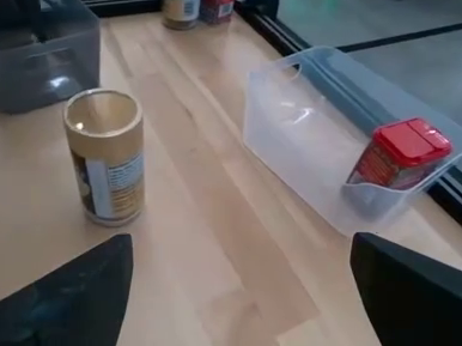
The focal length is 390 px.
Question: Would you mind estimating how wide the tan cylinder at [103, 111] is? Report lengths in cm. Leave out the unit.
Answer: 5.2

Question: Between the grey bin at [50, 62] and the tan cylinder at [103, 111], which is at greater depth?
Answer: grey bin

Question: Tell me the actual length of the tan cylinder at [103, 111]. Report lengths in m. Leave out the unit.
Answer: 0.118

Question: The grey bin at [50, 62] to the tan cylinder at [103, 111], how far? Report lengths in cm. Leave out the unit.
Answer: 16.8

